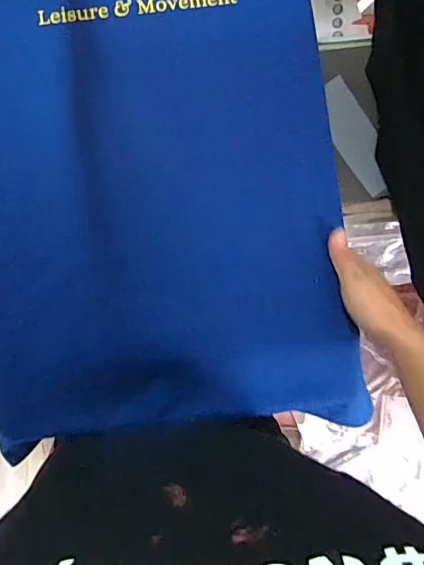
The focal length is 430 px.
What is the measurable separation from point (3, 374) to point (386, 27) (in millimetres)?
639

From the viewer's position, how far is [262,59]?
47.3cm

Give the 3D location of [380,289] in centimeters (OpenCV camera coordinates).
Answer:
(16.6, -0.2, 48.8)

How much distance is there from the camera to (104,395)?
0.499m

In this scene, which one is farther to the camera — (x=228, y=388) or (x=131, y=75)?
(x=228, y=388)

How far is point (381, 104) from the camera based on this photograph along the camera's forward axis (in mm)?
596

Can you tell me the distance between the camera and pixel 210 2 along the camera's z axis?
1.490 feet

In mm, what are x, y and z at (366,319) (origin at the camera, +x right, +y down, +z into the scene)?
(149, 28, 486)

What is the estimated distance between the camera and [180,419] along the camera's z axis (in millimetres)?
514

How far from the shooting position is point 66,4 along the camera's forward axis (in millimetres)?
417

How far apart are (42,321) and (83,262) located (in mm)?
77

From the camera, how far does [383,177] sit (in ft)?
2.001

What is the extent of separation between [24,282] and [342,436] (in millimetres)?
1383

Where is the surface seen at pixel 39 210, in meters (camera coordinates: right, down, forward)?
(-0.192, -0.080, 0.443)

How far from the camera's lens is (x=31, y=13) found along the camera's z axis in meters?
0.408

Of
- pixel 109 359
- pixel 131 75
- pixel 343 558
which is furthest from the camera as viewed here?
pixel 109 359

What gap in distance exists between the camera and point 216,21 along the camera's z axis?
1.513 feet

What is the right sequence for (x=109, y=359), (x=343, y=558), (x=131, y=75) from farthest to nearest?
(x=109, y=359) → (x=131, y=75) → (x=343, y=558)

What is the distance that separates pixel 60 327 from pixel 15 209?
13.9 centimetres

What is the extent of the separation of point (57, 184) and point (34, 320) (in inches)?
5.94

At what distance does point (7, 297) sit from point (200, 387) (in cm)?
23.6
